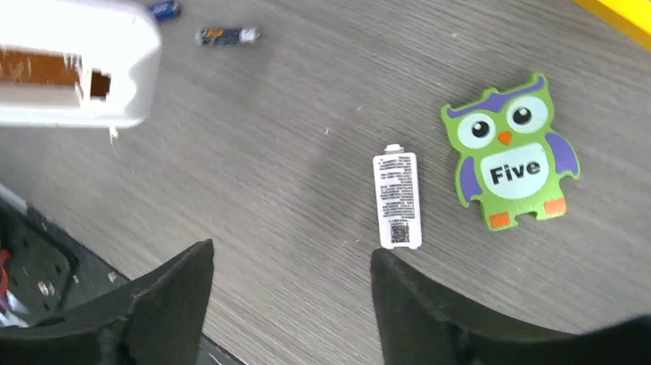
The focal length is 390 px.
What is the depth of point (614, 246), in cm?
19.5
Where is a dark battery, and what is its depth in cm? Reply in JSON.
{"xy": [236, 36], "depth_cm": 23.7}
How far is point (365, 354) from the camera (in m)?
0.25
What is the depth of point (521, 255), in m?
0.21
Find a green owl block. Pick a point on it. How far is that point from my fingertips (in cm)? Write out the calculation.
Where the fingertips would meet: pixel (290, 255), depth ≈ 14.9 cm
Green owl block: pixel (517, 157), depth ≈ 18.7 cm
Ahead = object depth − fingertip depth = 18.7 − 14.9 = 3.8 cm
Right of the fingertips ≈ 11.0 cm
Down from the fingertips ≈ -4.3 cm
Total distance = √(ahead² + right² + down²) = √(3.8² + 11.0² + (-4.3)²) = 12.4 cm
